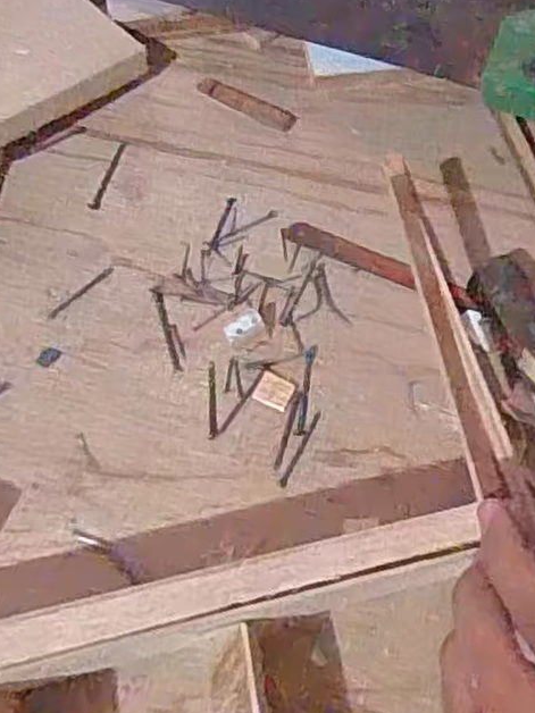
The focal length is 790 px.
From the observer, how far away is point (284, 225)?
43.5cm

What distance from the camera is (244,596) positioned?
305 mm

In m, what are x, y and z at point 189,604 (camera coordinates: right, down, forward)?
(-0.026, 0.085, 0.303)

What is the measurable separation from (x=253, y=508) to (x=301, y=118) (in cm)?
22.8

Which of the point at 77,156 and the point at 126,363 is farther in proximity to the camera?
the point at 77,156

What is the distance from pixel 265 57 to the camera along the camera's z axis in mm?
483

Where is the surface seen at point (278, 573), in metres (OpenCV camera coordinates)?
(0.005, 0.077, 0.308)

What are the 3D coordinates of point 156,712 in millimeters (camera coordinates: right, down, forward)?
(-42, 137, 350)

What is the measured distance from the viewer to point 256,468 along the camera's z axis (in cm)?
38.6

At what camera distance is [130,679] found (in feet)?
1.150

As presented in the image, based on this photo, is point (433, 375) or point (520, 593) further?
point (433, 375)

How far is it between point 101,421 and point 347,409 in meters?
0.118

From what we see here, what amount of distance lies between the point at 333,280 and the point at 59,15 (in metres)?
0.238

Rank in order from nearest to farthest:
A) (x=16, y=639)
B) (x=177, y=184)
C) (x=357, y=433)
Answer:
1. (x=16, y=639)
2. (x=357, y=433)
3. (x=177, y=184)

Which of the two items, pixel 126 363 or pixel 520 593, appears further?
pixel 126 363

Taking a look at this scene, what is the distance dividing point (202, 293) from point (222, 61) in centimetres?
16.4

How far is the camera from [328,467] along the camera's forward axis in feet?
1.266

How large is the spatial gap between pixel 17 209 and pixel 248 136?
0.136 metres

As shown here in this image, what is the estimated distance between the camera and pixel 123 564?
372 mm

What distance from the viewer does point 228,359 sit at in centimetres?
40.5

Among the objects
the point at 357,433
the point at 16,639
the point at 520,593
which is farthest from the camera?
the point at 357,433

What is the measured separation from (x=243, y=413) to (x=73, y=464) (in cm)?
8.1

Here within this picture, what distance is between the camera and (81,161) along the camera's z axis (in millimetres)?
452
